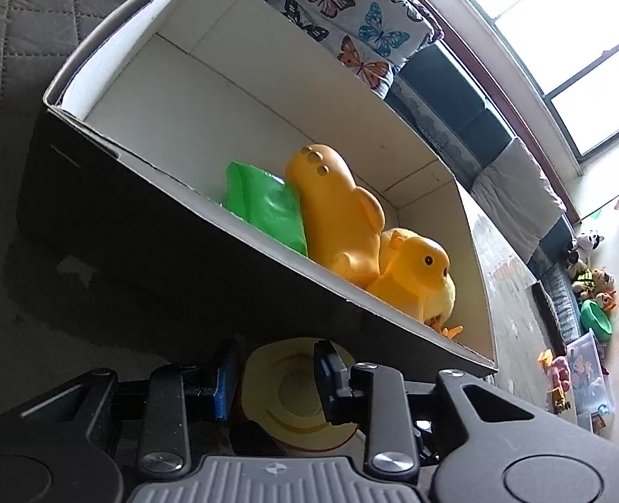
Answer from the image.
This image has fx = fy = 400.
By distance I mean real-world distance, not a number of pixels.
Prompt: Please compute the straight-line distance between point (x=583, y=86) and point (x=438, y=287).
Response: 309.6 centimetres.

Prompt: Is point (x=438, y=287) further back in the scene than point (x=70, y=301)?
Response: Yep.

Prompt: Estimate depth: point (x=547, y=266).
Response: 220.9 centimetres.

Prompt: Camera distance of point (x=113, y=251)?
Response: 13.8 centimetres.

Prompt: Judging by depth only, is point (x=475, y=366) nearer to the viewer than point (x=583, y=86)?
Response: Yep.

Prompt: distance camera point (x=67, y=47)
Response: 19.2 centimetres.

